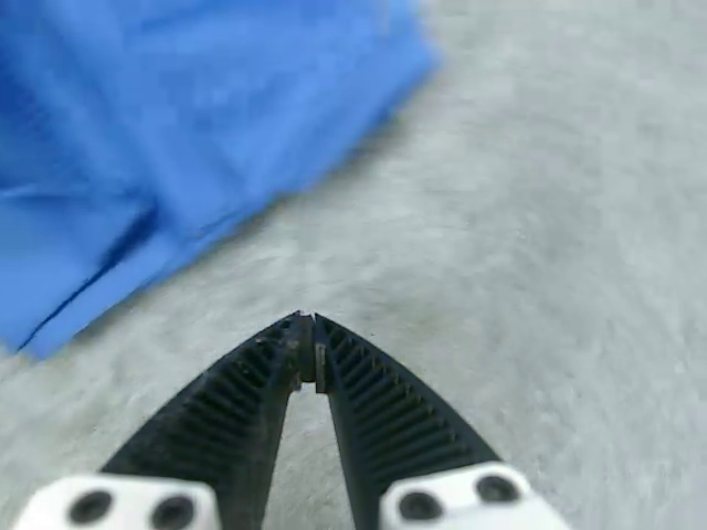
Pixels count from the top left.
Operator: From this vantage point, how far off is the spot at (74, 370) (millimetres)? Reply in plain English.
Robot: The z-distance from the camera to the spot at (74, 370) is 170 mm.
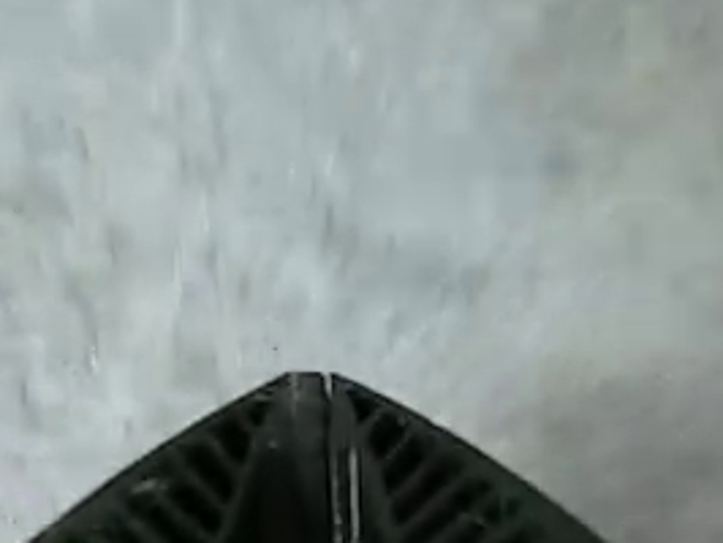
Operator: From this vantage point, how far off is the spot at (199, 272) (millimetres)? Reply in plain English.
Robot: The z-distance from the camera to the spot at (199, 272) is 198 mm.
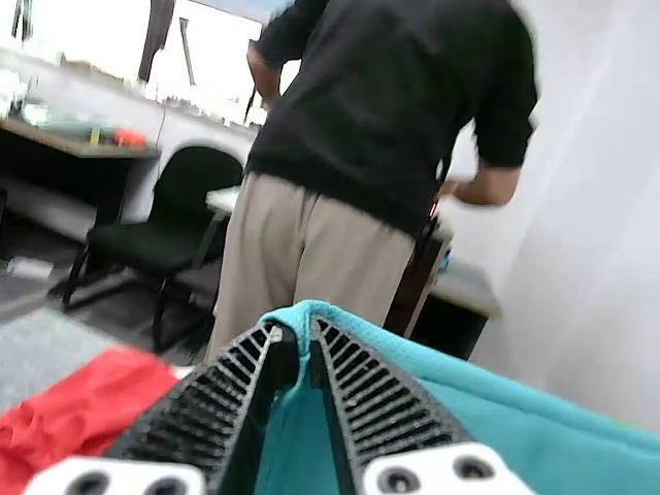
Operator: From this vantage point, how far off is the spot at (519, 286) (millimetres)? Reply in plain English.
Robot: The z-distance from the camera to the spot at (519, 286) is 1338 mm.
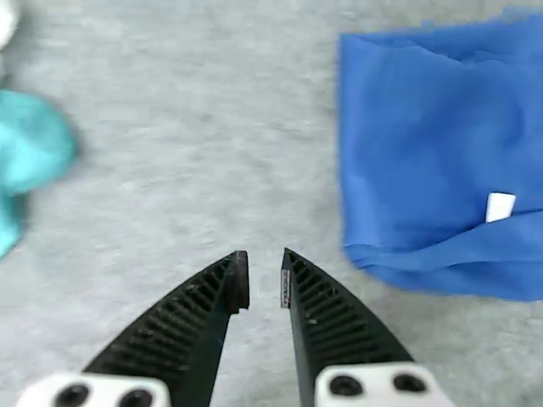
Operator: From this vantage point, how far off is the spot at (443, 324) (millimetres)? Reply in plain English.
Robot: The z-distance from the camera to the spot at (443, 324) is 280 mm.
